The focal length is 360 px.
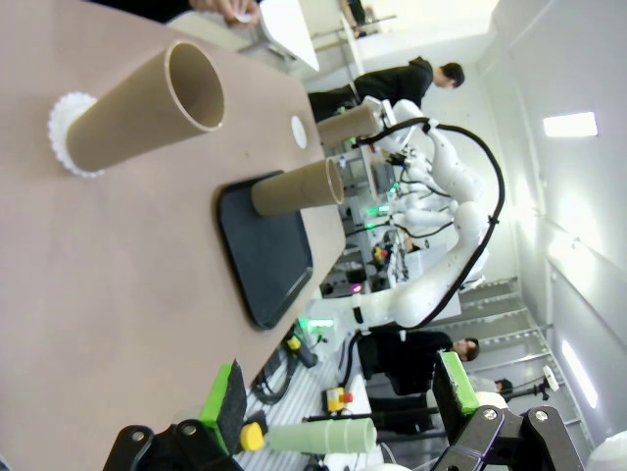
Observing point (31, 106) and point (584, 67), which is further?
point (584, 67)

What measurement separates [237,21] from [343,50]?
342.2cm

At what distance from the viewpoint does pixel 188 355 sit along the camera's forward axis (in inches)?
16.63

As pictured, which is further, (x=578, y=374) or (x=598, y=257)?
(x=578, y=374)

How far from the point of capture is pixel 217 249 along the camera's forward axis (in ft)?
1.756

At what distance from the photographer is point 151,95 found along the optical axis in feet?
0.795

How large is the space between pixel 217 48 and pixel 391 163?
2.108 metres

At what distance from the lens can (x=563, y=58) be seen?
2333 mm

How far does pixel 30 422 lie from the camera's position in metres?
0.203

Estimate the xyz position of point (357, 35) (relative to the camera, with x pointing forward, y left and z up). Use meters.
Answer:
(3.672, -0.508, 2.392)

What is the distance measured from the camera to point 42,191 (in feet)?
0.870

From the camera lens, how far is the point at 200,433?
3.59 inches

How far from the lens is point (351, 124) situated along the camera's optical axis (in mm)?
1022

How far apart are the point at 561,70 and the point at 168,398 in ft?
12.062

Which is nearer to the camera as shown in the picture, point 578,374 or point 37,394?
point 37,394

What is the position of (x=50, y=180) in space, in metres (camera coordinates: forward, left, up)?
(0.275, 0.254, 0.059)

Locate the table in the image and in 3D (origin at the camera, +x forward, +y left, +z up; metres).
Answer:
(118,293), at (0.339, 0.209, -0.056)

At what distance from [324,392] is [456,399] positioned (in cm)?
117.5
